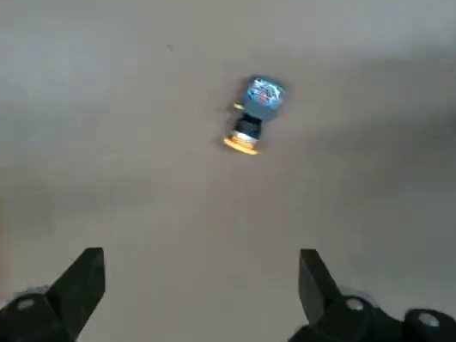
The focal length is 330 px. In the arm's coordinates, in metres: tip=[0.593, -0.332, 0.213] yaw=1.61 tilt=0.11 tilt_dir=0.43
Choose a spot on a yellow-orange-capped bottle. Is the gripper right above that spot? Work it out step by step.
Yellow-orange-capped bottle: pixel (254, 114)
Spot straight below the gripper: (208, 149)
Gap right in the image ~ 0.048 m
Gap up in the image ~ 0.038 m
Image right, in the arm's axes = (cos(yaw), sin(yaw)) = (cos(1.61), sin(1.61)) = (-0.039, 0.999)
Image up, in the arm's axes = (-sin(yaw), cos(yaw)) = (-0.999, -0.039)
Move = gap right * image right + gap up * image up = 0.048 * (-0.039, 0.999) + 0.038 * (-0.999, -0.039) = (-0.040, 0.046) m
Target = tip + move = (0.593, -0.332) + (-0.040, 0.046) = (0.553, -0.286) m
Length of the move = sqrt((-0.040)**2 + 0.046**2) = 0.061 m
Lined up (within 0.02 m)? 0.061 >= 0.02, so no
